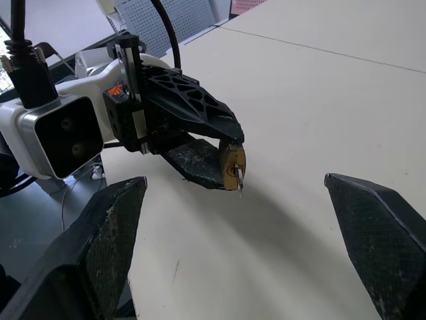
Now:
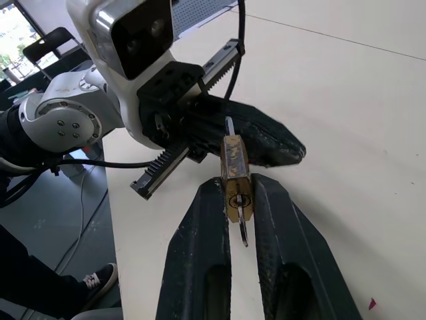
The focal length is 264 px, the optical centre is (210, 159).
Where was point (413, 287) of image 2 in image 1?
hidden
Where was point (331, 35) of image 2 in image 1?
[313, 50]
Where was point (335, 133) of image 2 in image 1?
[322, 133]
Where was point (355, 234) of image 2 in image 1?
hidden
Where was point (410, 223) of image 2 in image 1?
hidden
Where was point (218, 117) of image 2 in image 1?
moved
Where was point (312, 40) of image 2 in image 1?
[295, 54]
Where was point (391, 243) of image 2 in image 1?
hidden
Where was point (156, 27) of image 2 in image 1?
moved
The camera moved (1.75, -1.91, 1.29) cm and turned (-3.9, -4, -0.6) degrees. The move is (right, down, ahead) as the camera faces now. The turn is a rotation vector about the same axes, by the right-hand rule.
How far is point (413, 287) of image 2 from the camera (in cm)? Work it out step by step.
Match in image 1: hidden, so can't triangulate
Estimated depth ≈ 15.3 cm
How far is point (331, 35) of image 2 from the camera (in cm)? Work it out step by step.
Match in image 1: (313, 50)
Lens distortion: small
Without the rotation = (313, 50) rotated by (3.9, 4, 0.6) degrees = (340, 26)
Parallax in x = 340 - 331 = 9 px, too small to triangulate
Estimated depth ≈ 36.6 cm
